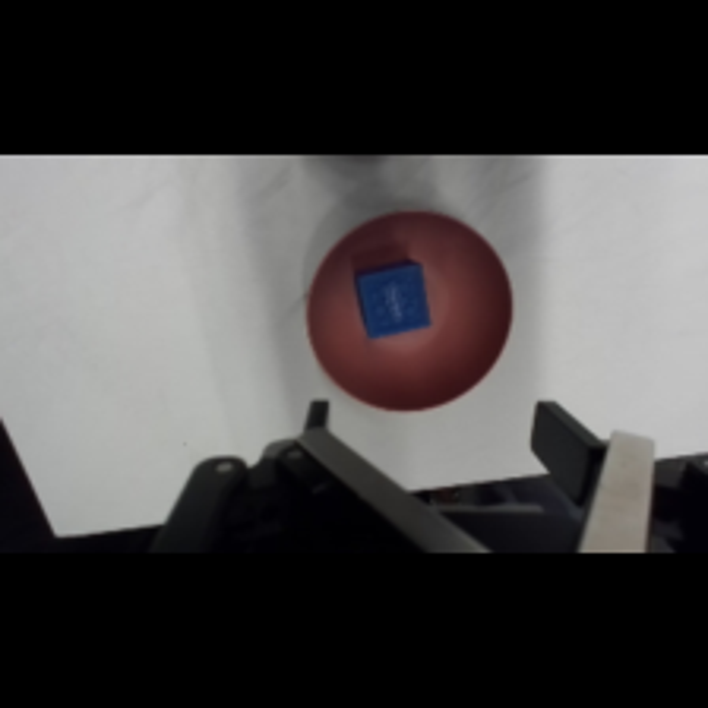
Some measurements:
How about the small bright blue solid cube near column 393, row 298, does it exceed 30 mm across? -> Yes
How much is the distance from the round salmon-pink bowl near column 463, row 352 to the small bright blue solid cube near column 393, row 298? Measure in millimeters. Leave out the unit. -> 86
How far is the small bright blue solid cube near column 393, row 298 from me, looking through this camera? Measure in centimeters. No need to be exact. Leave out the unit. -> 35
